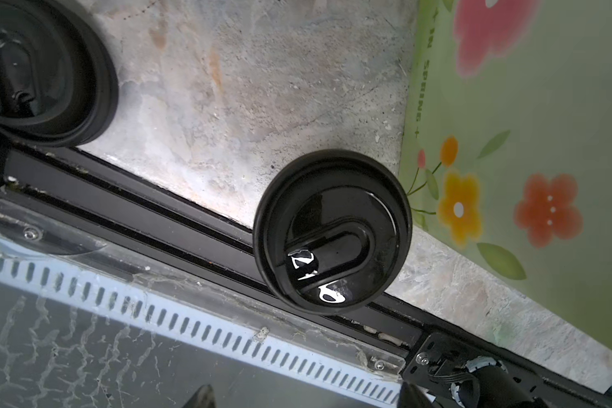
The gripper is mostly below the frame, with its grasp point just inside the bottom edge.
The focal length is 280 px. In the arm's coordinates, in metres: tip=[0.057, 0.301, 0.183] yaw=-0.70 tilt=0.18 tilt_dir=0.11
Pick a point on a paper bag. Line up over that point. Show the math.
Paper bag: pixel (543, 126)
Spot straight below the gripper: (290, 300)
Offset right in the picture ~ 0.105 m
Offset up in the picture ~ 0.083 m
Picture right, in the arm's axes = (cos(yaw), sin(yaw)) = (cos(-0.70), sin(-0.70)) = (0.765, -0.644)
Picture up, in the arm's axes = (-sin(yaw), cos(yaw)) = (0.644, 0.765)
Move = offset right * picture right + offset up * picture up = 0.105 * (0.765, -0.644) + 0.083 * (0.644, 0.765) = (0.134, -0.004) m
Target = tip + move = (0.057, 0.301) + (0.134, -0.004) = (0.191, 0.297) m
Length of the move = sqrt(0.134**2 + (-0.004)**2) = 0.134 m
Already lined up (within 0.02 m)? 0.134 >= 0.02, so no
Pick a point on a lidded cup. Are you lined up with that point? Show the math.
Lidded cup: pixel (332, 231)
Spot straight below the gripper: (290, 300)
Offset right in the picture ~ 0.022 m
Offset up in the picture ~ 0.037 m
Picture right, in the arm's axes = (cos(yaw), sin(yaw)) = (cos(-0.70), sin(-0.70)) = (0.765, -0.644)
Picture up, in the arm's axes = (-sin(yaw), cos(yaw)) = (0.644, 0.765)
Move = offset right * picture right + offset up * picture up = 0.022 * (0.765, -0.644) + 0.037 * (0.644, 0.765) = (0.041, 0.014) m
Target = tip + move = (0.057, 0.301) + (0.041, 0.014) = (0.098, 0.315) m
Length of the move = sqrt(0.041**2 + 0.014**2) = 0.043 m
Lined up (within 0.02 m)? 0.043 >= 0.02, so no
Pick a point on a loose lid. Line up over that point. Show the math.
Loose lid: pixel (27, 69)
Spot straight below the gripper: (290, 300)
Offset right in the picture ~ -0.157 m
Offset up in the picture ~ 0.117 m
Picture right, in the arm's axes = (cos(yaw), sin(yaw)) = (cos(-0.70), sin(-0.70)) = (0.765, -0.644)
Picture up, in the arm's axes = (-sin(yaw), cos(yaw)) = (0.644, 0.765)
Move = offset right * picture right + offset up * picture up = -0.157 * (0.765, -0.644) + 0.117 * (0.644, 0.765) = (-0.045, 0.191) m
Target = tip + move = (0.057, 0.301) + (-0.045, 0.191) = (0.012, 0.492) m
Length of the move = sqrt((-0.045)**2 + 0.191**2) = 0.196 m
Already lined up (within 0.02 m)? 0.196 >= 0.02, so no
